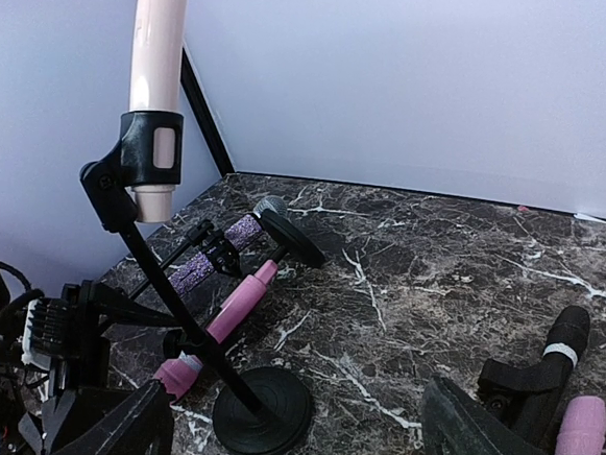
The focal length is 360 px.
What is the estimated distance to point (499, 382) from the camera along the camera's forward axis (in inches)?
10.56

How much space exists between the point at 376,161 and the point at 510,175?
252mm

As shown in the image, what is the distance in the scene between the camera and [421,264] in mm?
469

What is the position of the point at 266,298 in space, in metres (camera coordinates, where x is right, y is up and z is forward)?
(-0.052, -0.102, 0.504)

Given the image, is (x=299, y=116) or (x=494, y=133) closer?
(x=494, y=133)

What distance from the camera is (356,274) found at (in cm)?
49.2

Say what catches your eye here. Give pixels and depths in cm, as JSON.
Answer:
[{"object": "clip", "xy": [144, 157], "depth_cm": 19.7}]

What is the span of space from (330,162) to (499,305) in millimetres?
455

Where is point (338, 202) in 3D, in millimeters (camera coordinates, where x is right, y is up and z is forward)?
(65, 45, 653)

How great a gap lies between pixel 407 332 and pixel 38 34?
84.5 cm

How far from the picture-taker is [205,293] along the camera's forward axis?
0.55 m

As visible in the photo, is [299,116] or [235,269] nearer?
[235,269]

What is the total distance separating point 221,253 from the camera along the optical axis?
513mm

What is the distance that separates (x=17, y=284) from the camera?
1.887 ft

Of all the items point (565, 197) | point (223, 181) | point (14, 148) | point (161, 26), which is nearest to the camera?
point (161, 26)

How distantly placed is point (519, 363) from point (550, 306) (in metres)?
0.09

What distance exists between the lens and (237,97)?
772 millimetres

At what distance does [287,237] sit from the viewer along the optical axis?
1.505ft
